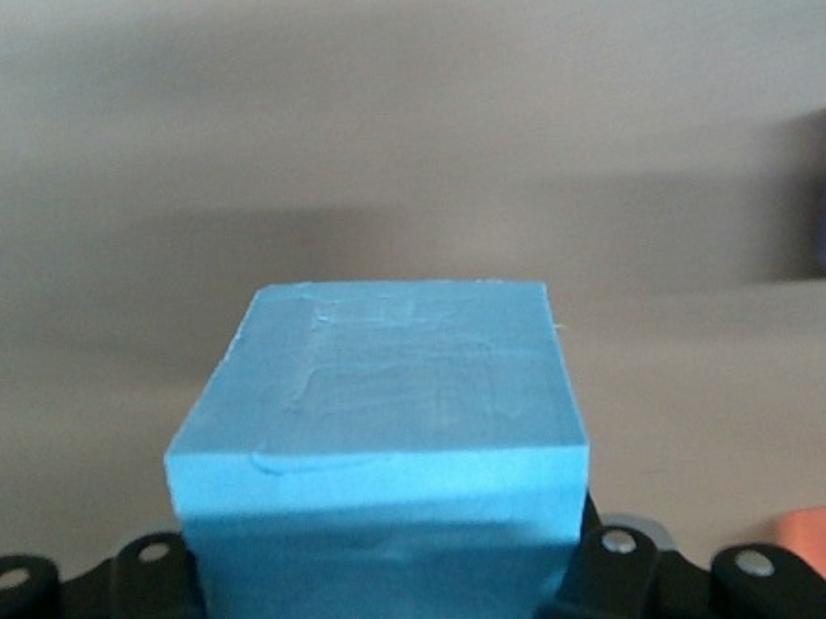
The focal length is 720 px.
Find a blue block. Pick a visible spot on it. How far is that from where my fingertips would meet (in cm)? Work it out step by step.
Where the fingertips would meet: pixel (405, 472), depth ≈ 16.4 cm
Blue block: pixel (380, 454), depth ≈ 11.2 cm
Forward = object depth - fingertip depth = 11.2 - 16.4 = -5.2 cm
Right of the fingertips ≈ 0.0 cm
Down from the fingertips ≈ -2.2 cm
Straight-line distance = sqrt(forward^2 + right^2 + down^2) = sqrt((-5.2)^2 + 0.0^2 + (-2.2)^2) = 5.6 cm
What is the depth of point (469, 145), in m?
0.27
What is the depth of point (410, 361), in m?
0.14
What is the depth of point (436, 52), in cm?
25.6
